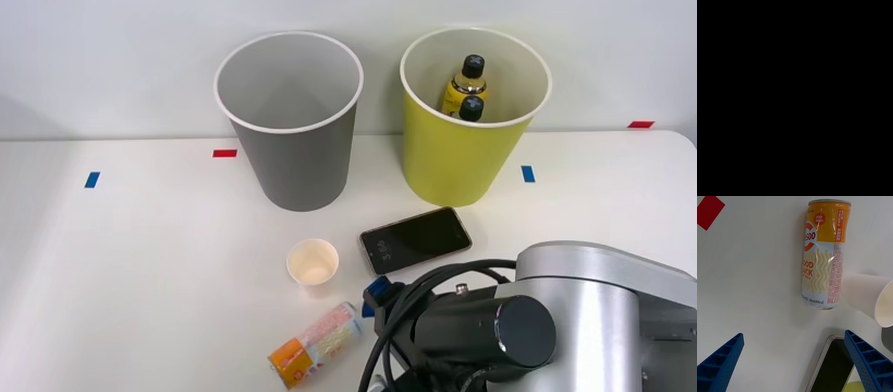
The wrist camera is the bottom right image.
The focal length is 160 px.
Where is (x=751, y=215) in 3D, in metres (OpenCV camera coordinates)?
(-0.052, -0.094, 0.187)

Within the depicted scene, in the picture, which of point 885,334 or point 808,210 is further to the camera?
point 885,334

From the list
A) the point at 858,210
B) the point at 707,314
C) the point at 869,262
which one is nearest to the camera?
the point at 707,314

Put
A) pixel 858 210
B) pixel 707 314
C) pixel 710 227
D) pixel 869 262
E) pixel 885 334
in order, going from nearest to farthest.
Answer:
pixel 710 227 < pixel 707 314 < pixel 858 210 < pixel 869 262 < pixel 885 334

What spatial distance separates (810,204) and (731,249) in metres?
0.108

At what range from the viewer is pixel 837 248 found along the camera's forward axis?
18.7cm

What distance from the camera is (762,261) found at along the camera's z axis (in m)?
0.209

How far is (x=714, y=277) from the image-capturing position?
192 mm

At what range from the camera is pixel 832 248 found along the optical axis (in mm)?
188

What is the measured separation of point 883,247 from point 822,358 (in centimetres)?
22.3

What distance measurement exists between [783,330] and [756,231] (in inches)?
5.95

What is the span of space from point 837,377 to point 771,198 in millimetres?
300

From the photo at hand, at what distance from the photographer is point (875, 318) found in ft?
0.694

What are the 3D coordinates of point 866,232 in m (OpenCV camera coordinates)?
(0.118, -0.103, 0.262)

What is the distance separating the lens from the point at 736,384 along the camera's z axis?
251mm

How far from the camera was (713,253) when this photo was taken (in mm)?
184

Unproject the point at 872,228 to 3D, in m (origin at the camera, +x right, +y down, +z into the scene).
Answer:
(0.131, -0.111, 0.265)

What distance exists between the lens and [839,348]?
0.869 ft

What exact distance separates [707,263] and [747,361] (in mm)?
155

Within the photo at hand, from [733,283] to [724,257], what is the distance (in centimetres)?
3.4

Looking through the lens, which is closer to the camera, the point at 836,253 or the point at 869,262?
the point at 836,253

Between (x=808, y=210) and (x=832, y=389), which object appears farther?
(x=832, y=389)

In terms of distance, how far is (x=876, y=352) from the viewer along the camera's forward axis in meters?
0.113
